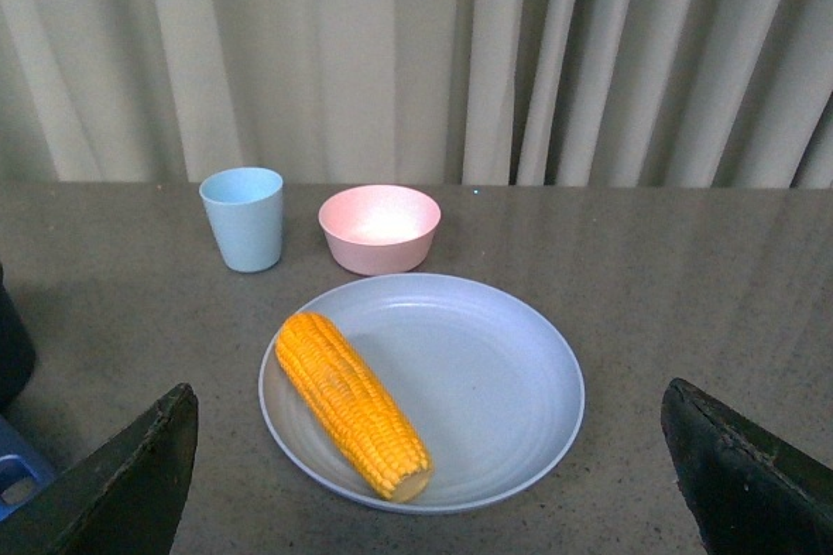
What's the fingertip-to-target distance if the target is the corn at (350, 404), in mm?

253 millimeters

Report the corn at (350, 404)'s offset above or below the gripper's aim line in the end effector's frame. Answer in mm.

down by 174 millimeters

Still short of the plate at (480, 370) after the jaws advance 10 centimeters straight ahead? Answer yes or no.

yes

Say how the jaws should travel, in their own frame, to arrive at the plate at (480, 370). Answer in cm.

right by 6.7 centimeters / down by 21.2 centimeters / forward by 25.9 centimeters

